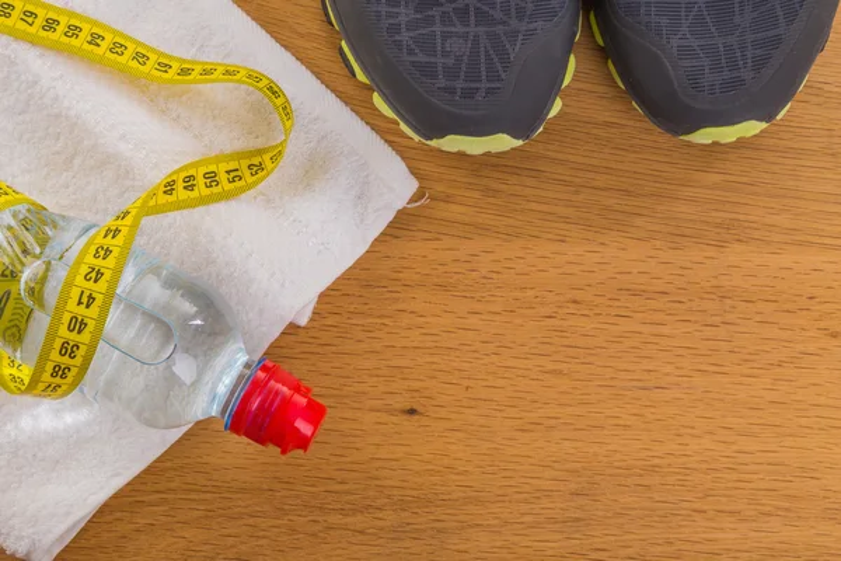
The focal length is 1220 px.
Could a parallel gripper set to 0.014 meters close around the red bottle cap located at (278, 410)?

no

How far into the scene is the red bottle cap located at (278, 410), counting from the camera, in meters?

0.525 meters

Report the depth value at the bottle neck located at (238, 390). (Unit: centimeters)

54.2 centimeters

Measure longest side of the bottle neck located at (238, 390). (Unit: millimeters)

34 millimeters

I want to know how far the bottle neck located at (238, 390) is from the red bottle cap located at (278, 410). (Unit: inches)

1.0 inches

